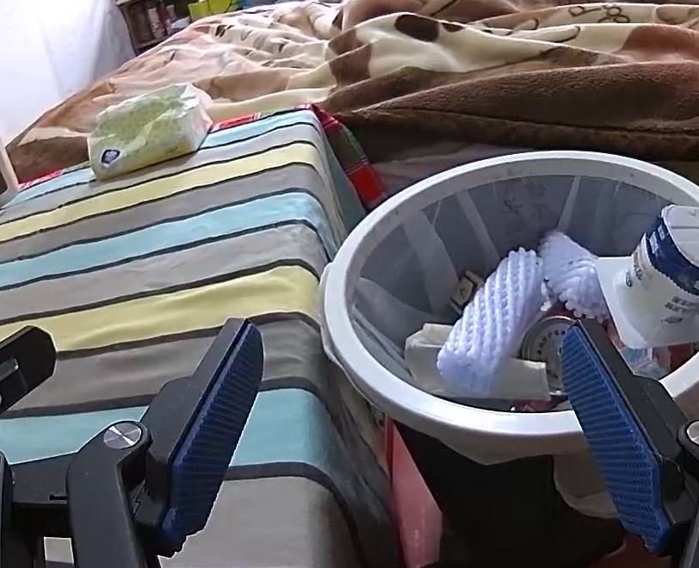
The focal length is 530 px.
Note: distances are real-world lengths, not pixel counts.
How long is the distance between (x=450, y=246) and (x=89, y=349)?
0.866 ft

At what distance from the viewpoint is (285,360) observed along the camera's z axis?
27.2cm

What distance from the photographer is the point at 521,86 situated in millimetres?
576

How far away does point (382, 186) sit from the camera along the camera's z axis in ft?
2.092

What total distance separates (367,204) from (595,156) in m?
0.339

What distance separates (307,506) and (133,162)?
0.461 metres

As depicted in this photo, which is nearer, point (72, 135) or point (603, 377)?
point (603, 377)

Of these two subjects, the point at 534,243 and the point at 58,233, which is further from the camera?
the point at 58,233

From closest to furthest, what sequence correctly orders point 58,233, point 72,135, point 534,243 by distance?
point 534,243 → point 58,233 → point 72,135

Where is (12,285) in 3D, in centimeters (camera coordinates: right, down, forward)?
(-30.6, 1.4, 41.3)

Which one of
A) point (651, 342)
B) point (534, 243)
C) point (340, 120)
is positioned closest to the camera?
point (651, 342)

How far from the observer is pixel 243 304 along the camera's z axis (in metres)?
0.318

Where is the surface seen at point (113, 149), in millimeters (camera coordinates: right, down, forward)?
(-273, -143, 550)

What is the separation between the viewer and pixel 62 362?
1.019ft

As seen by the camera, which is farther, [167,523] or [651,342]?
[651,342]

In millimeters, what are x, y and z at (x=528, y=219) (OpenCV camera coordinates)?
(134, -47, 381)

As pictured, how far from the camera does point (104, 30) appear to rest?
6.961ft

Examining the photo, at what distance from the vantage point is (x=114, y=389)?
0.925 ft

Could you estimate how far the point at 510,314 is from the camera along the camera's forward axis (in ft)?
0.896

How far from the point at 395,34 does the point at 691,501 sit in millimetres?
857

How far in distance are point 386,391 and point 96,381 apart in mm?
177

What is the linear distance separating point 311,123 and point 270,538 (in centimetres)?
44.2

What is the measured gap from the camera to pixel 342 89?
2.325 ft
